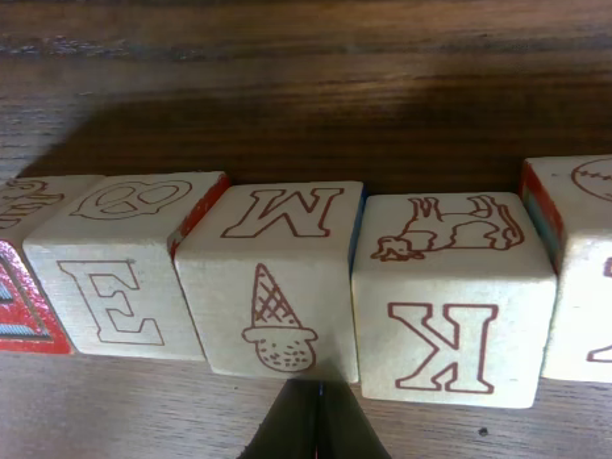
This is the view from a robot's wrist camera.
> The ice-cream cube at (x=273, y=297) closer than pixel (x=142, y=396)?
yes
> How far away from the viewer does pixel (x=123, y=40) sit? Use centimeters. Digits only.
8.7
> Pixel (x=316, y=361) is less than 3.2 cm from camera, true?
no
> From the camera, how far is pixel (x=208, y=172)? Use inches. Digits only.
3.7
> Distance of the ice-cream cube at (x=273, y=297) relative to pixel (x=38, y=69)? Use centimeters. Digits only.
7.4
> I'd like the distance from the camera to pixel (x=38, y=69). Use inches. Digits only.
3.7
